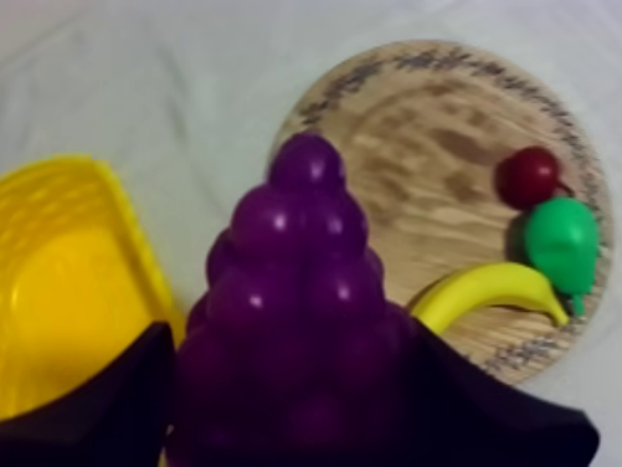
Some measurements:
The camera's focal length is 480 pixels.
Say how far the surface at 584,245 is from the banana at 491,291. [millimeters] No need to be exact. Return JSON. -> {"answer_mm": 89}
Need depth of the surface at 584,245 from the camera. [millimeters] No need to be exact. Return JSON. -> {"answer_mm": 344}
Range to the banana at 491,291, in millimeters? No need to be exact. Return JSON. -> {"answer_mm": 359}
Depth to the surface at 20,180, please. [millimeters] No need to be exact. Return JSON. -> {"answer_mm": 302}
